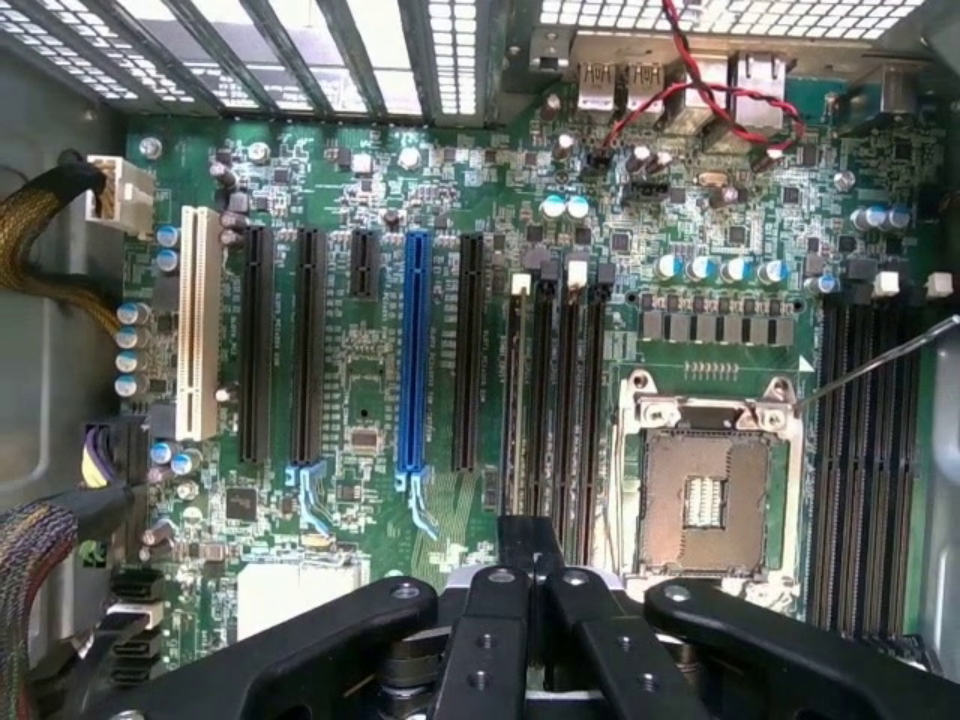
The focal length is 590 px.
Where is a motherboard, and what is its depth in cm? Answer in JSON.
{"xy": [398, 338], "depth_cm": 23.2}
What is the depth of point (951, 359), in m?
0.23
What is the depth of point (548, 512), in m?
0.23
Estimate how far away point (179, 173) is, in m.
0.23
